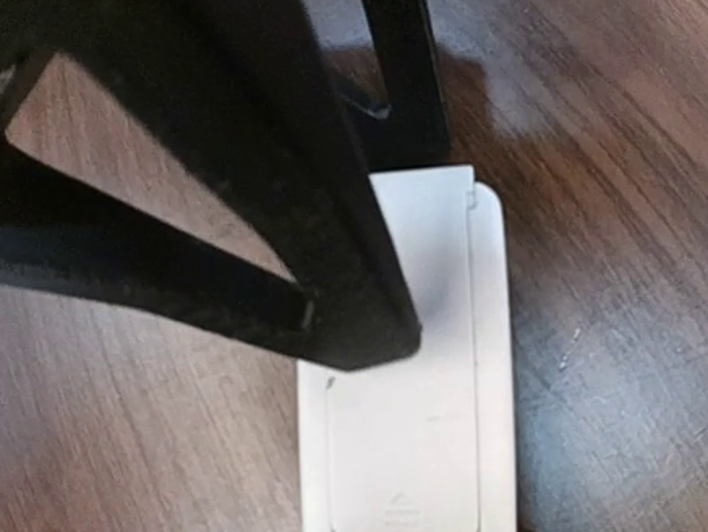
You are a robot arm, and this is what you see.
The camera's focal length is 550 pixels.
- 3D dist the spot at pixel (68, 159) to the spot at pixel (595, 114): 14.0 cm
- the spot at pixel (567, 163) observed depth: 10.6 cm
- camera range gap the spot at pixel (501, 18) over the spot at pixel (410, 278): 3.0 cm
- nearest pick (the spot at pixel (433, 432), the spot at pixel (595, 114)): the spot at pixel (433, 432)
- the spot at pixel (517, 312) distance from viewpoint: 10.2 cm
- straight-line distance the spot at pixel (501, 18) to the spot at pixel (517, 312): 6.9 cm
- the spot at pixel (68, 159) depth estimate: 14.5 cm
